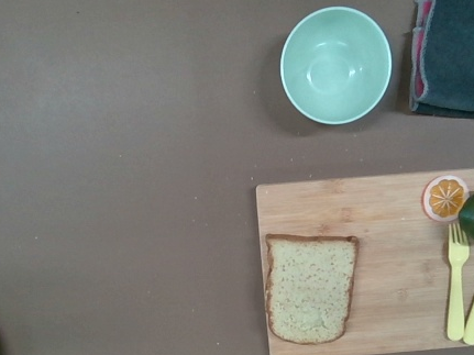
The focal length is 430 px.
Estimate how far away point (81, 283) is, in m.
0.571
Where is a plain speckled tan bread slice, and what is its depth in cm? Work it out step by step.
Position in the image: (311, 287)
Edges: (267, 288), (351, 291)
Span in pixels = sqrt((351 - 267)^2 + (291 - 288)^2) = 84 px
Real span: about 11.0 cm
Depth = focal length * real span / span in pixels = 430 * 11.0 / 84 = 56.3 cm
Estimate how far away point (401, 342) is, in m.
0.572
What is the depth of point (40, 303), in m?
0.578
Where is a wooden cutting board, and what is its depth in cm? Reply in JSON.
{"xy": [392, 209], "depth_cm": 53.2}
